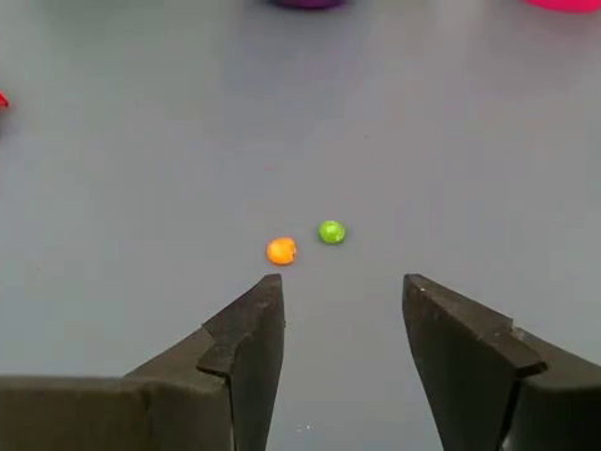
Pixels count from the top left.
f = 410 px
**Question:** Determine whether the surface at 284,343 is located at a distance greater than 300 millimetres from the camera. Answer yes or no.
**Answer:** No

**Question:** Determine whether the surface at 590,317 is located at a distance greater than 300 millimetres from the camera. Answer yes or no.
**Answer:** No

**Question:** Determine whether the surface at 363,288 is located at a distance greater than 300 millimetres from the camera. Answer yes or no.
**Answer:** No

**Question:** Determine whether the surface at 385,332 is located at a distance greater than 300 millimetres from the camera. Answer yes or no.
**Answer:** No

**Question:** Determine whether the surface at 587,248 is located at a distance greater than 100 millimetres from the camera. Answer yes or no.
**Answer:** Yes

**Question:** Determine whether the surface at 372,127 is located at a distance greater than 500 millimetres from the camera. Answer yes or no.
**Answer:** No

